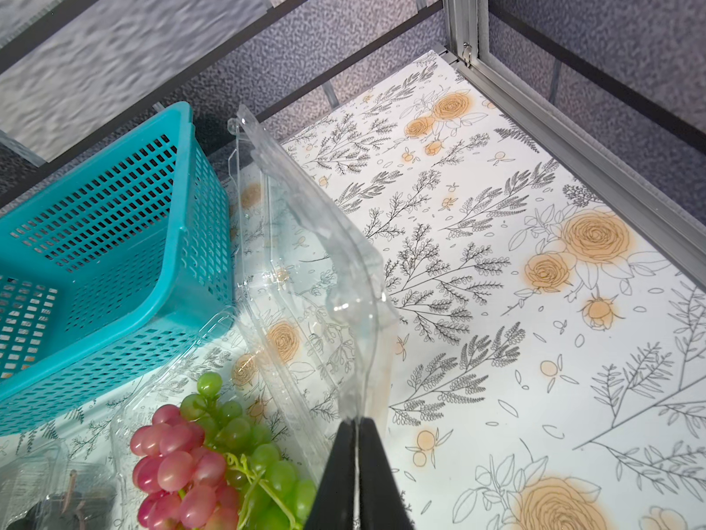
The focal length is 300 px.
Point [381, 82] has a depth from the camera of 0.40 m.
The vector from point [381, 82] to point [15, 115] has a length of 0.44 m.
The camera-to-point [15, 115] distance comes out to 0.35 m.
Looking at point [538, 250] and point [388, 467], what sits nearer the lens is point [388, 467].
